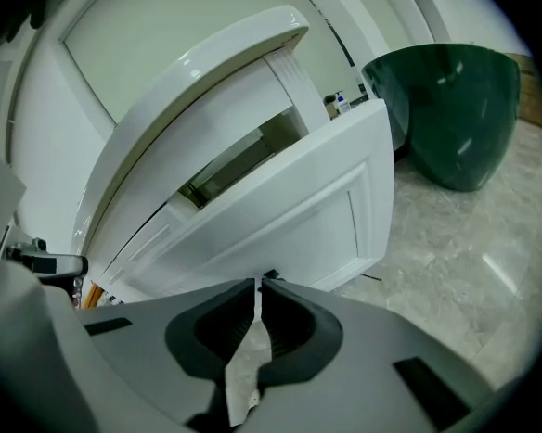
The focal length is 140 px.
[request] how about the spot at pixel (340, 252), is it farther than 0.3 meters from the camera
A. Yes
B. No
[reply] B. No
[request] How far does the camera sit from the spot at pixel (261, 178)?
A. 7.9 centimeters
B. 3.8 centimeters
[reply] A. 7.9 centimeters
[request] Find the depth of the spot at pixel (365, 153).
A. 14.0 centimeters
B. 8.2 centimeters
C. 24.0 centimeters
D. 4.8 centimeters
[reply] B. 8.2 centimeters
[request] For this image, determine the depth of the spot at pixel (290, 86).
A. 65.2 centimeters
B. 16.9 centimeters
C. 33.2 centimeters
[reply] B. 16.9 centimeters
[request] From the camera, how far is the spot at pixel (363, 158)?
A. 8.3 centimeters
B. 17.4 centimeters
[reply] A. 8.3 centimeters
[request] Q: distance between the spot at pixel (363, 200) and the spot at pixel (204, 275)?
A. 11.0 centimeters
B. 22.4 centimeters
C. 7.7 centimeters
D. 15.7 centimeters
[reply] D. 15.7 centimeters
